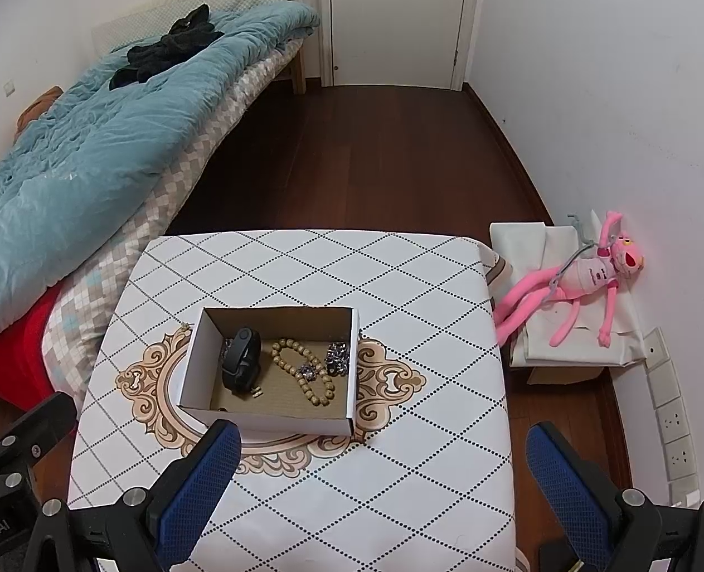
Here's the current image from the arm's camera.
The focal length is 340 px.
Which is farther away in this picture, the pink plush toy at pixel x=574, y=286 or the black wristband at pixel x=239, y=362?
the pink plush toy
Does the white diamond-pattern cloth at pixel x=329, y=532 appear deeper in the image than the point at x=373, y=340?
nope
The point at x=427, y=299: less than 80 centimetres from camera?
yep
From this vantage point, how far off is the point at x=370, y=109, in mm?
around 1750 millimetres
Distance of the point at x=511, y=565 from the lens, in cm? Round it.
around 24 centimetres
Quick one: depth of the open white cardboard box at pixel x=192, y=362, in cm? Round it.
around 33 centimetres
